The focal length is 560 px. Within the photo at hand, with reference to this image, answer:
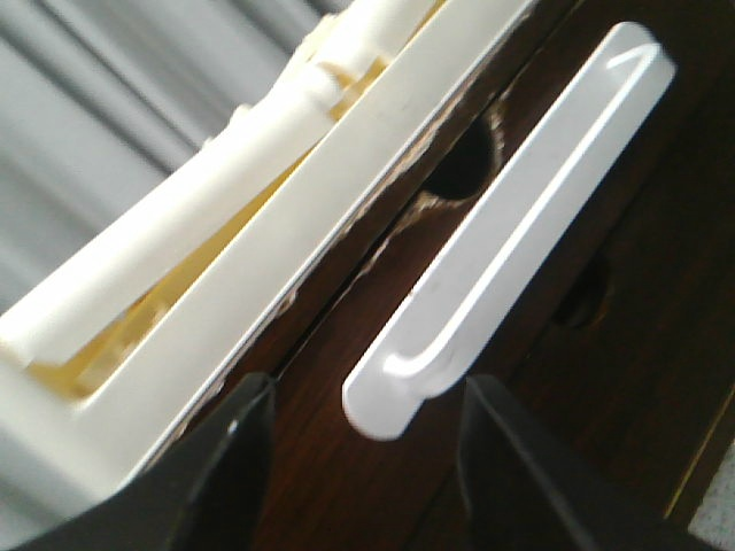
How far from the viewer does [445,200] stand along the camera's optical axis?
22.7 centimetres

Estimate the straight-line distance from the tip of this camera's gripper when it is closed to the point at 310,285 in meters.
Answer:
0.10

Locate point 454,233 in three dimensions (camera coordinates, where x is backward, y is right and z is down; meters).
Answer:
(-0.221, 0.034, -0.008)

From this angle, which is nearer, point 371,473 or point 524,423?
point 524,423

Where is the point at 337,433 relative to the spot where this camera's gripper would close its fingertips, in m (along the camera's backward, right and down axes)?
(-0.093, -0.011, 0.034)

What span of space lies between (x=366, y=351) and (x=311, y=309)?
2.6 cm

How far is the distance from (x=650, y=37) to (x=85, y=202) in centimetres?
61.2

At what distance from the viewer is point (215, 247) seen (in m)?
0.21

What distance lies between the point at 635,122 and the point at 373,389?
15.6 centimetres

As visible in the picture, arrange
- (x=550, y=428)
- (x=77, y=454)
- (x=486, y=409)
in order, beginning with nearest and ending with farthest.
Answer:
(x=486, y=409)
(x=77, y=454)
(x=550, y=428)

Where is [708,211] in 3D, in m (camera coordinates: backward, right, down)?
(-0.267, 0.159, -0.019)

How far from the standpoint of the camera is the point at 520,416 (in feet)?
0.31

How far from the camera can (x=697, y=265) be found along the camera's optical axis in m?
0.27

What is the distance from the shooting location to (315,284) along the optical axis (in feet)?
0.68

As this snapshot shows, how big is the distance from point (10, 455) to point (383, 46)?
20.1 centimetres

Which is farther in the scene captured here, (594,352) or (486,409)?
(594,352)

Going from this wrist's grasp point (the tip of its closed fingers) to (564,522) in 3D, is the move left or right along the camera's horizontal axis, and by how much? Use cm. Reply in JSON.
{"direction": "right", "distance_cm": 2.3}

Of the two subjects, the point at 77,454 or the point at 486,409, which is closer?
the point at 486,409

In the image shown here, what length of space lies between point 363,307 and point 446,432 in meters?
0.06

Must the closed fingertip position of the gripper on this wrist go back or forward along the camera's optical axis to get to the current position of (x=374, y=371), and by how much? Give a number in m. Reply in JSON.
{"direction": "forward", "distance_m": 0.092}

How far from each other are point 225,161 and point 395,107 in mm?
70

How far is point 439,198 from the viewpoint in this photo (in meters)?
0.23

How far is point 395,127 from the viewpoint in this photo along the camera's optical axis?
0.23m

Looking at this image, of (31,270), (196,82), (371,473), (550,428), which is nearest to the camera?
(371,473)

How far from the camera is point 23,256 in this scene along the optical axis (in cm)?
63.7

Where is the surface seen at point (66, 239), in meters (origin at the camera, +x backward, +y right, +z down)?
(-0.653, -0.345, -0.015)

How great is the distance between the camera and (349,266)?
21.2cm
